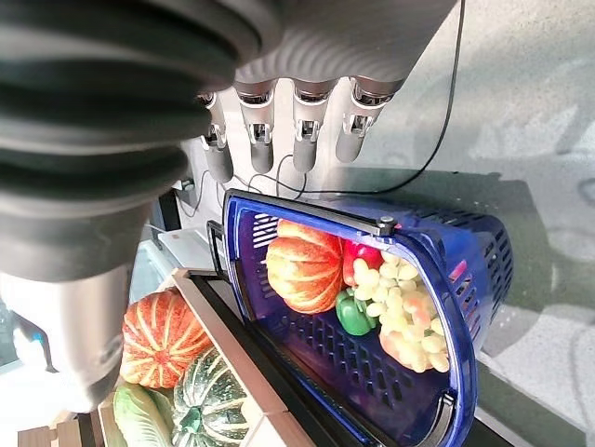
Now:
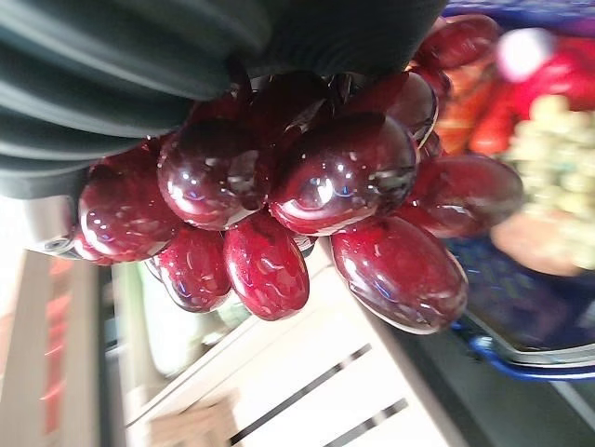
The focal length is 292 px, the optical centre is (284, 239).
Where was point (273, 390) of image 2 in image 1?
out of view
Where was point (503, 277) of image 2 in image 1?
[396, 374]
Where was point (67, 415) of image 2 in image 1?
out of view
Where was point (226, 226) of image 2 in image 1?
out of view
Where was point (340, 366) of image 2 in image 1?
out of view
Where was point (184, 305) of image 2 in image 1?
out of view
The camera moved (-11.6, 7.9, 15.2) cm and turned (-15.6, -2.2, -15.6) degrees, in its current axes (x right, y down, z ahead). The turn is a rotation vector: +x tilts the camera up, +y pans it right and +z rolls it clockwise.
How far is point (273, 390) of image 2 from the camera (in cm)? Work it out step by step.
Same point in image 1: out of view, so can't triangulate
Estimated depth ≈ 49.2 cm
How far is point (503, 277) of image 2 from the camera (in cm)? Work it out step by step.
Same point in image 1: (396, 374)
Lens distortion: small
Without the rotation = (396, 374) rotated by (15.6, 2.2, 15.6) degrees = (371, 312)
Parallax in x = 371 − 503 = -132 px
Pixels from centre = 371 − 284 = 87 px
Depth = (focal length × move right − pixels from centre × move ahead) ÷ parallax = (292 × (-11.6) − 87 × 15.2) ÷ (-132) = (-3387.2 − 1322.4) ÷ (-132) = -4709.6 ÷ (-132) = 35.7 cm
